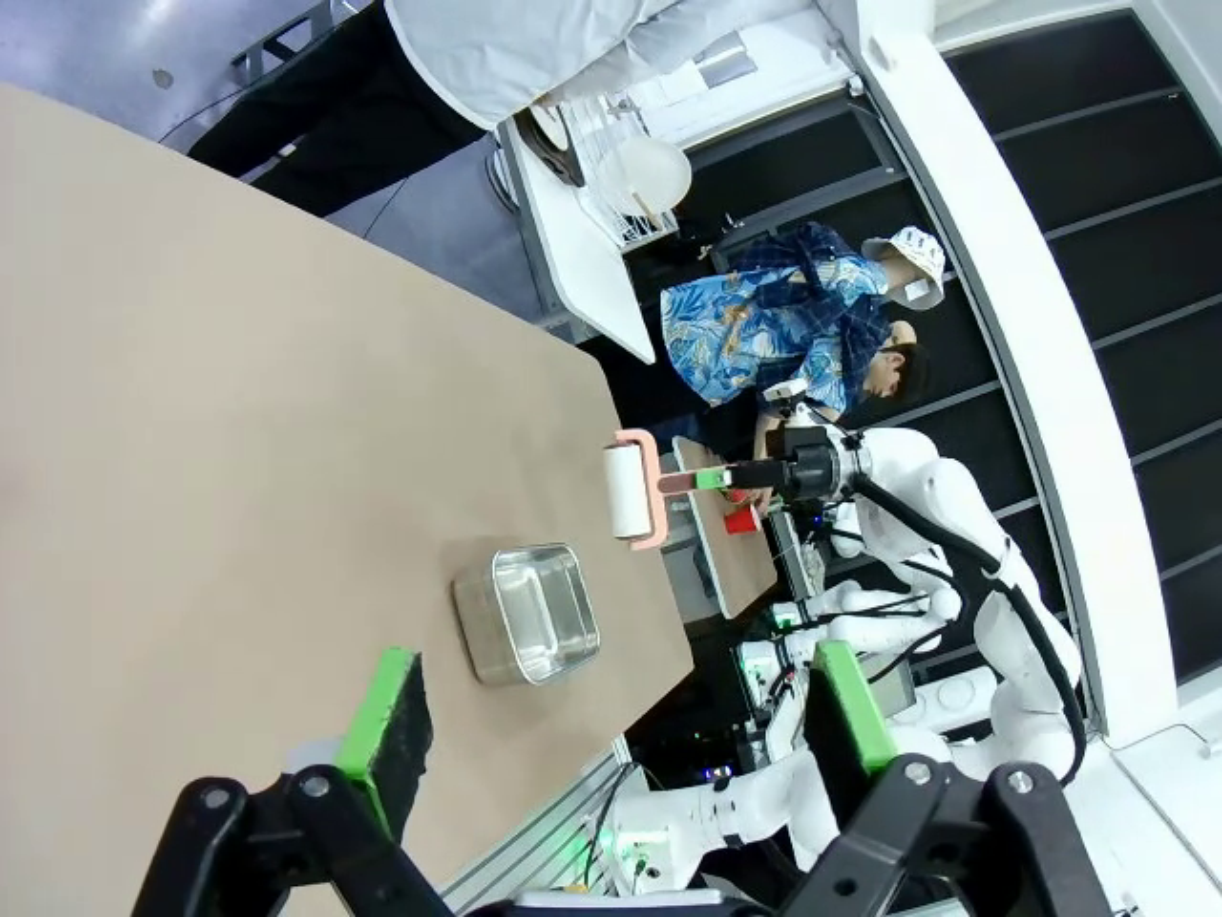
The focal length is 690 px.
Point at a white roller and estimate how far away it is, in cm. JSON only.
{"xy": [621, 459], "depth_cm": 75.9}
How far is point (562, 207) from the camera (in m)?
1.440
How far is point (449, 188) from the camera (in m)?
2.765
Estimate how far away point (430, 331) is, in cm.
73.4
